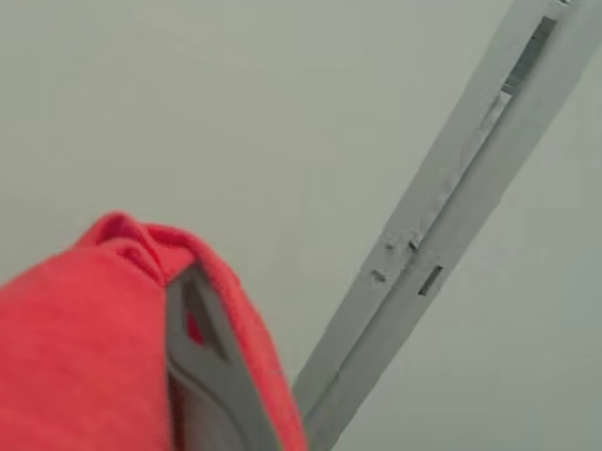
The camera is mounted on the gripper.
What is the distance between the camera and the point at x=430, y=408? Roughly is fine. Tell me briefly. Roughly 74 cm from the viewpoint.
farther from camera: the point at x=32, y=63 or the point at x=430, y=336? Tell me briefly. The point at x=430, y=336, by depth.
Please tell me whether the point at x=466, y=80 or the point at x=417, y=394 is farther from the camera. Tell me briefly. That would be the point at x=417, y=394.
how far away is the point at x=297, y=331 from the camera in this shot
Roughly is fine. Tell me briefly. Around 67 cm.
